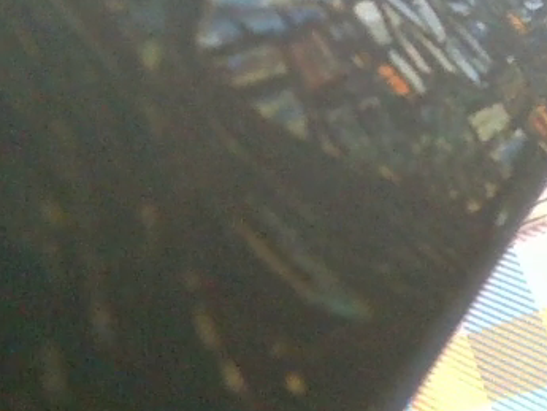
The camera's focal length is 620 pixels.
1. What's the depth of the spot at pixel column 452, row 357 in this frame in centimetres? A rough figure will do. Number only.
71
2. Identify the one closer to the camera: the spot at pixel column 409, row 113 or the spot at pixel column 490, row 310.
spot at pixel column 409, row 113
3. Does the spot at pixel column 509, row 391 sit beyond the 40 cm mark from the camera? Write 1 for yes and 0 for no.
1
